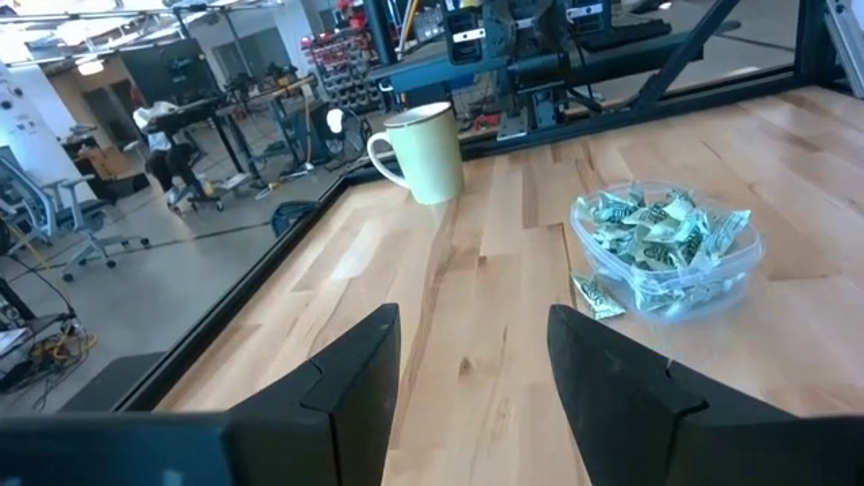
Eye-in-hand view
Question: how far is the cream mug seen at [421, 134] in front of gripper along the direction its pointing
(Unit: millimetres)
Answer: 393 mm.

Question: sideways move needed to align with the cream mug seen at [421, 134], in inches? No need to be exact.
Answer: Left 1 in.

